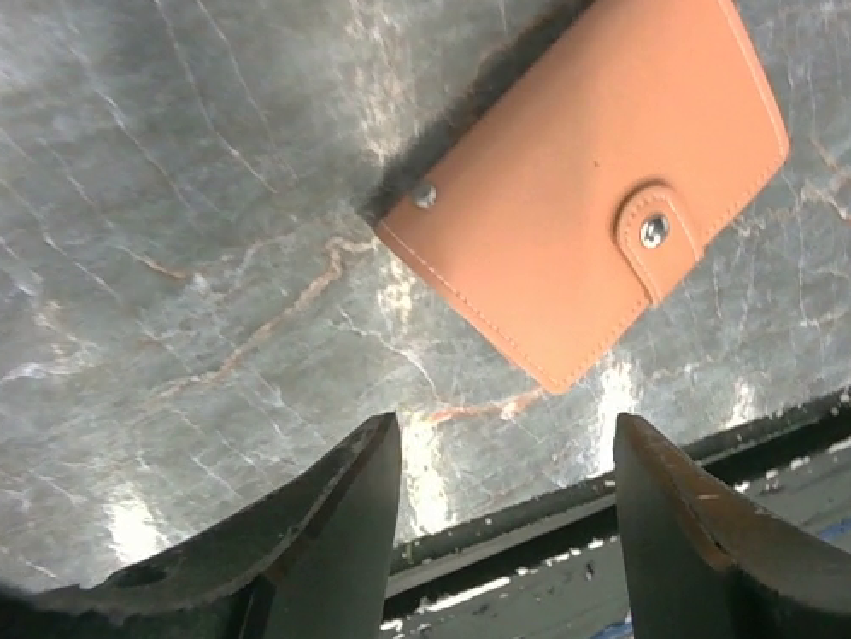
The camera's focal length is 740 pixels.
> how wide is the brown folding card holder, more than 20 cm?
no
> The brown folding card holder — depth?
19.3 cm
